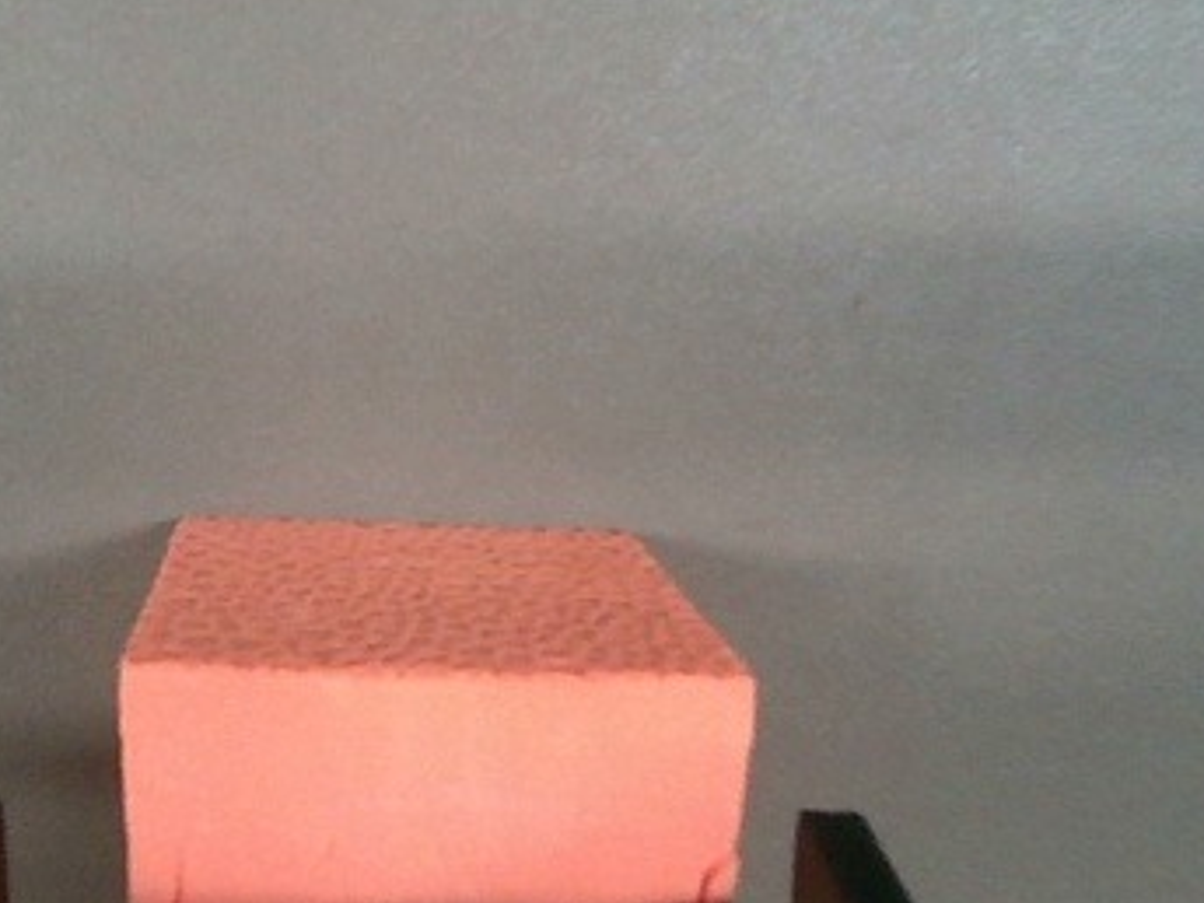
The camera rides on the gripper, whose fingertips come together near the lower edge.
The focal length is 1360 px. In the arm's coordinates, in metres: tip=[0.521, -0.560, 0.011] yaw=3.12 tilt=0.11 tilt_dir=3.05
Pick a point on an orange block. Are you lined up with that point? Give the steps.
Orange block: at (435, 820)
Spot straight below the gripper: (402, 888)
Offset right in the image ~ 0.002 m
Offset up in the image ~ 0.028 m
Image right, in the arm's axes = (cos(yaw), sin(yaw)) = (cos(3.12), sin(3.12)) = (-1.000, 0.022)
Image up, in the arm's axes = (-sin(yaw), cos(yaw)) = (-0.022, -1.000)
Move = offset right * image right + offset up * image up = 0.002 * (-1.000, 0.022) + 0.028 * (-0.022, -1.000) = (-0.003, -0.028) m
Goal = tip + move = (0.521, -0.560) + (-0.003, -0.028) = (0.518, -0.588) m
Distance to move = sqrt((-0.003)**2 + (-0.028)**2) = 0.028 m
Lined up (within 0.02 m)? 0.028 >= 0.02, so no
